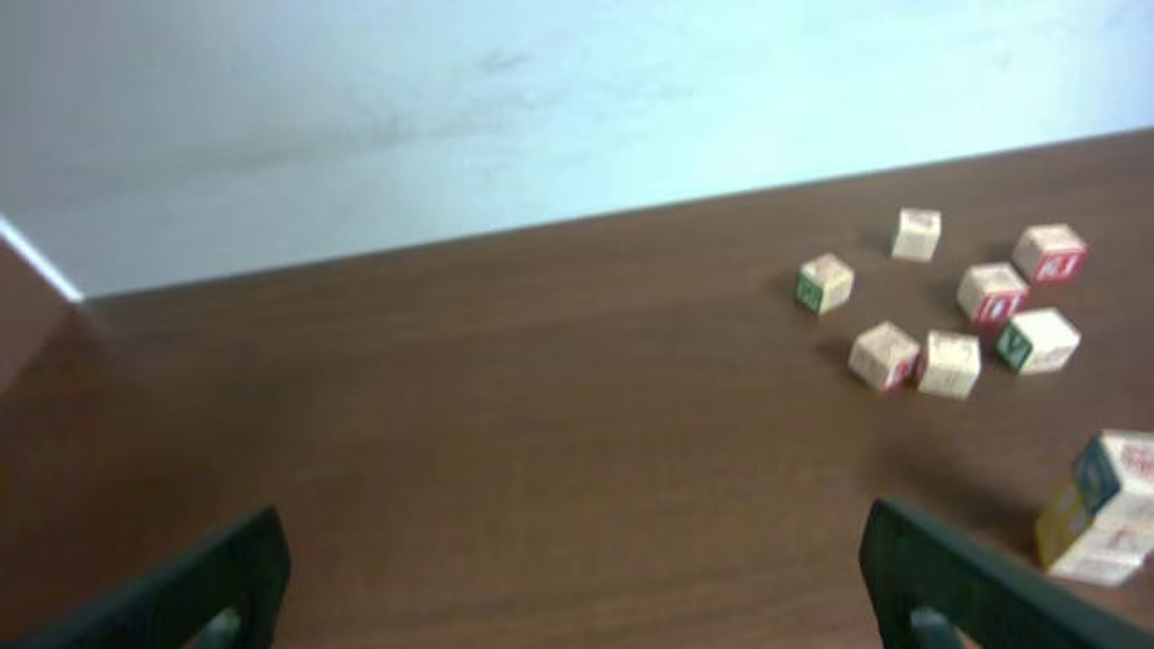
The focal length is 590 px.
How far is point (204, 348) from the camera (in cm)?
56.2
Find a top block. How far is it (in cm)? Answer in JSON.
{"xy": [1052, 249], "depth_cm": 45.1}
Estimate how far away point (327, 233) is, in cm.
61.6
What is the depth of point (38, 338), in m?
0.604
